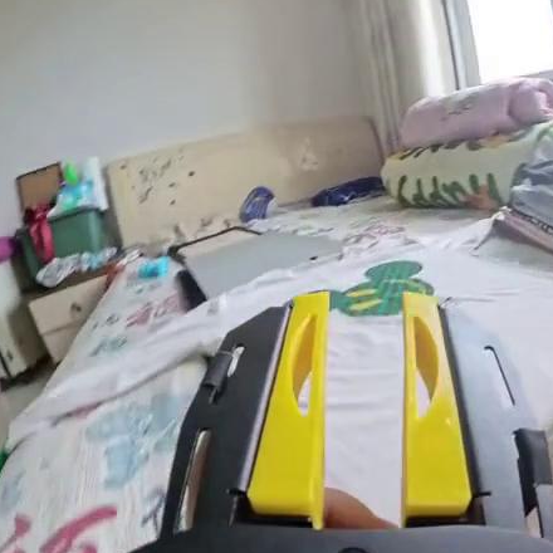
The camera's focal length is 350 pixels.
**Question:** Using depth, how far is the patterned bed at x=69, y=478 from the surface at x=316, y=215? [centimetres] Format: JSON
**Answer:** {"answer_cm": 286.7}

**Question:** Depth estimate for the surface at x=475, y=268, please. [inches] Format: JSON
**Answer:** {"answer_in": 38.2}

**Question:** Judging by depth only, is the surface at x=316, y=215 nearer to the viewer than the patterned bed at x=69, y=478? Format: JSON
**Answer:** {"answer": false}

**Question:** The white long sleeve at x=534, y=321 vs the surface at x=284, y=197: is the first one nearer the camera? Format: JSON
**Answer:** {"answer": true}

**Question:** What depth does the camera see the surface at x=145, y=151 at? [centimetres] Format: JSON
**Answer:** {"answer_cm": 367.7}

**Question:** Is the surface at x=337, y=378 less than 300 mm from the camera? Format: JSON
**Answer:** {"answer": false}

